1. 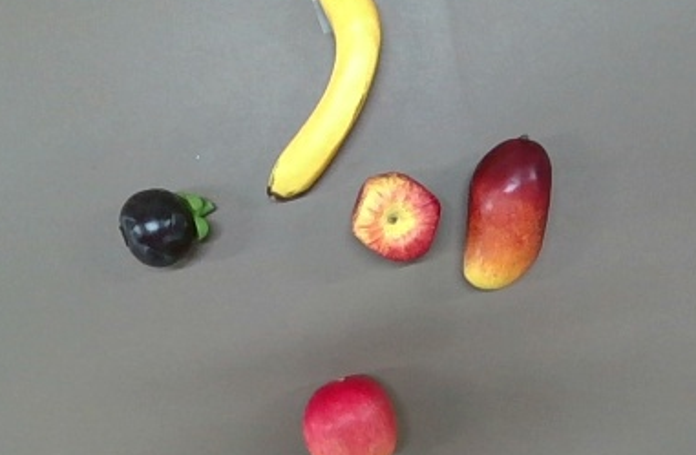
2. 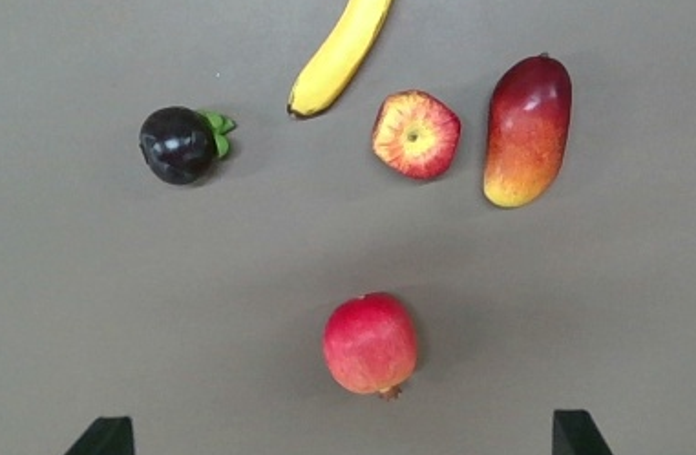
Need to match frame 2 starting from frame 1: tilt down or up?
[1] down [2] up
1
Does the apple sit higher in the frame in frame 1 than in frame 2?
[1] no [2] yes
1
